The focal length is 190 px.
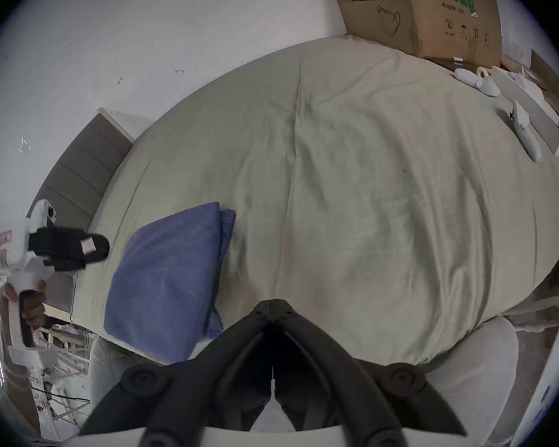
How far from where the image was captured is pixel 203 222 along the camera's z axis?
0.207 m

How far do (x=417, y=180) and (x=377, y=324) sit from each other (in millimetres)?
154

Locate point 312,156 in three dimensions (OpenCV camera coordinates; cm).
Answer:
(4.4, -8.7, 23.4)

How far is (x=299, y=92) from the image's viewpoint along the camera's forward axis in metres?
0.338

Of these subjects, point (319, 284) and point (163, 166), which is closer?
point (319, 284)

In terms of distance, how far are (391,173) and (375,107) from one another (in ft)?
0.483

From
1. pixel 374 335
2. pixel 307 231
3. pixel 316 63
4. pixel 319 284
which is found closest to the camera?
pixel 374 335

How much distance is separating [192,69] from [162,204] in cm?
92.4

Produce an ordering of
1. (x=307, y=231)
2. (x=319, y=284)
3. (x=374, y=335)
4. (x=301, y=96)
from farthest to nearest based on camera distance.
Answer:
(x=301, y=96), (x=307, y=231), (x=319, y=284), (x=374, y=335)

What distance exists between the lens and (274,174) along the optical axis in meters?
0.245

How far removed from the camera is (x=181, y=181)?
33.7 cm

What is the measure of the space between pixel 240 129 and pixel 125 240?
0.363 metres

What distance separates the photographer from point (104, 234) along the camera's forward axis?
426 millimetres

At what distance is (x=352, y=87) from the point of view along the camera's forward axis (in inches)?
11.41

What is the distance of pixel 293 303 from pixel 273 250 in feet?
0.193

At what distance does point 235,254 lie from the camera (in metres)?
0.208

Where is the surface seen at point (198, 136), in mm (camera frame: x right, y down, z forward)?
(-206, -225, 417)

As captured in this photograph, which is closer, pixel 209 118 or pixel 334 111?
pixel 334 111

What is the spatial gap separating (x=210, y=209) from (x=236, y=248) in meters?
0.056

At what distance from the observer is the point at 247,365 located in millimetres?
62

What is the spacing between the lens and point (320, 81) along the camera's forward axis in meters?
0.338

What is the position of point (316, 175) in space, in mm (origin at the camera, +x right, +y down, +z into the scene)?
(45, -57, 219)

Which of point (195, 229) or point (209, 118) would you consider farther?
point (209, 118)
